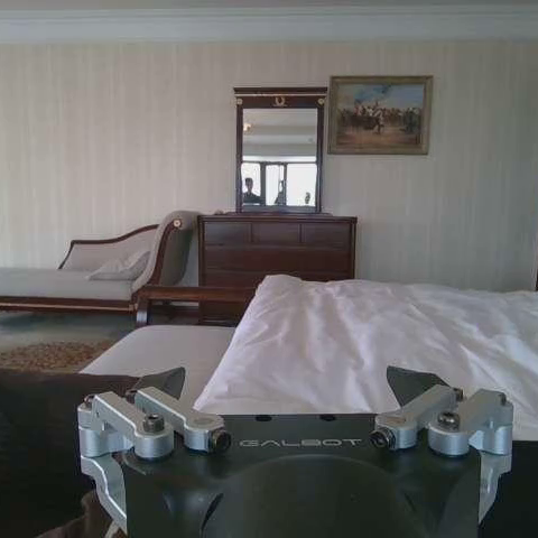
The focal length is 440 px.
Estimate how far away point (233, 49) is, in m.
3.52
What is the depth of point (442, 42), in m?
3.42
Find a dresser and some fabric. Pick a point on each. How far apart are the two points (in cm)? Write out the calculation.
Dresser: pixel (244, 247), depth ~ 323.9 cm
Fabric: pixel (118, 269), depth ~ 312.9 cm
Gap in the image plane ~ 90.7 cm
Depth gap = 323.9 - 312.9 = 11.0 cm
Total distance = sqrt(gap in the image plane**2 + depth gap**2) = sqrt(90.7**2 + 11.0**2) = 91.4 cm
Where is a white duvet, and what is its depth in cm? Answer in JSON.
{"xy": [312, 350], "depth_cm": 84.8}
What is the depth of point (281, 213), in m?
3.50
